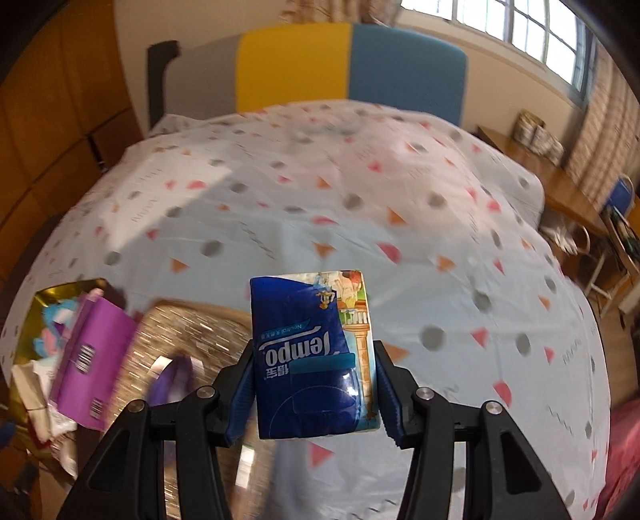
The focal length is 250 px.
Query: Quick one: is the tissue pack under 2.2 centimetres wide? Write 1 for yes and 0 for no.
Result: 0
